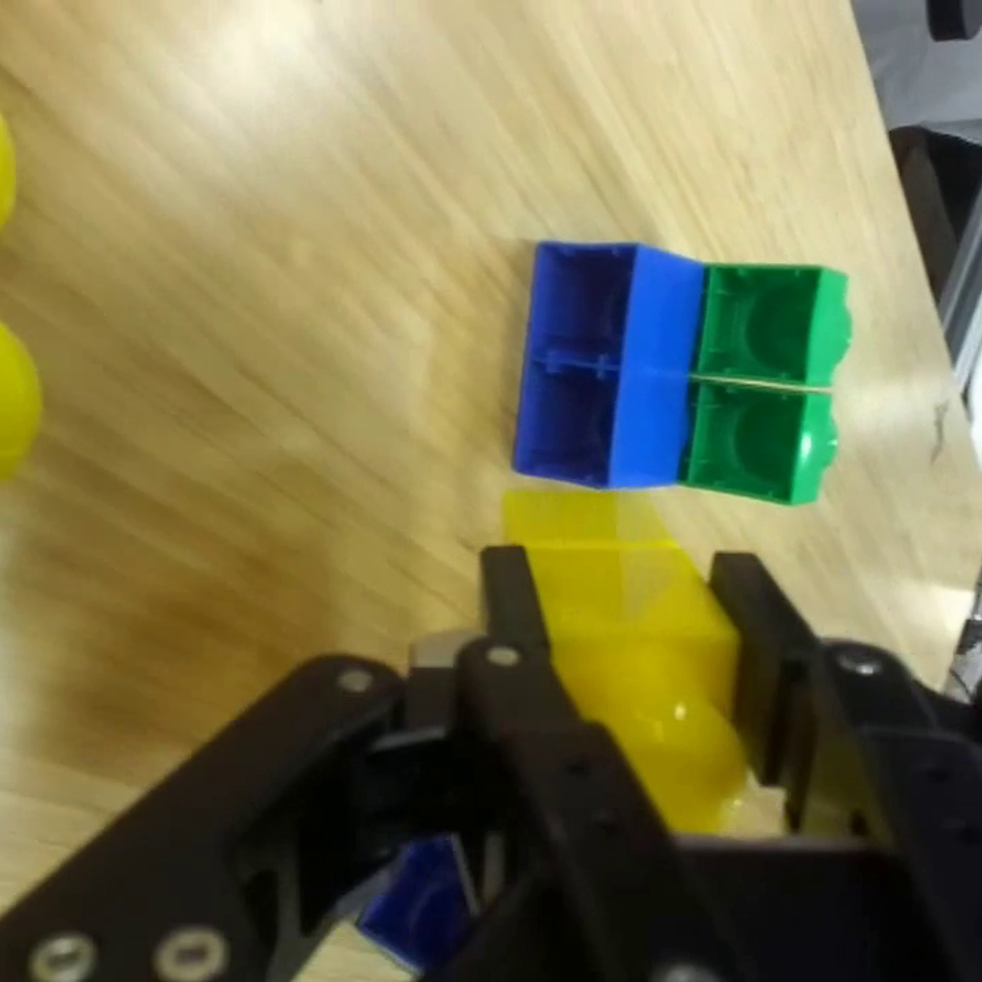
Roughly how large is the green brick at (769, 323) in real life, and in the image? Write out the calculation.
Actual size ≈ 4.0 cm
Edge pixels: (702, 318), (850, 329)
Size in the image = √((850 - 702)² + (329 - 318)²) = 148 px
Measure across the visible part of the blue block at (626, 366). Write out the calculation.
Actual size ≈ 4.5 cm
Edge pixels: (525, 356), (688, 373)
Size in the image = √((688 - 525)² + (373 - 356)²) = 164 px
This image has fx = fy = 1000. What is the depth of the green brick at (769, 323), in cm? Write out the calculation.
Distance from the camera = focal length · actual size / size in the image = 1000 · 4.0 / 148 = 27.0 cm
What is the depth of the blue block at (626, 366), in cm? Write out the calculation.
Distance from the camera = focal length · actual size / size in the image = 1000 · 4.5 / 164 = 27.4 cm
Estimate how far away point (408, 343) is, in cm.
23.3
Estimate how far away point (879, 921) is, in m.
0.086
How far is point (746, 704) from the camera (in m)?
0.149
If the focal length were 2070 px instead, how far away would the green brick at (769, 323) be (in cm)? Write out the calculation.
Distance from the camera = focal length · actual size / size in the image = 2070 · 4.0 / 148 = 55.9 cm
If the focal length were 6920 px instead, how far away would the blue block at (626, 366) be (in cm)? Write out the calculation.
Distance from the camera = focal length · actual size / size in the image = 6920 · 4.5 / 164 = 189.9 cm
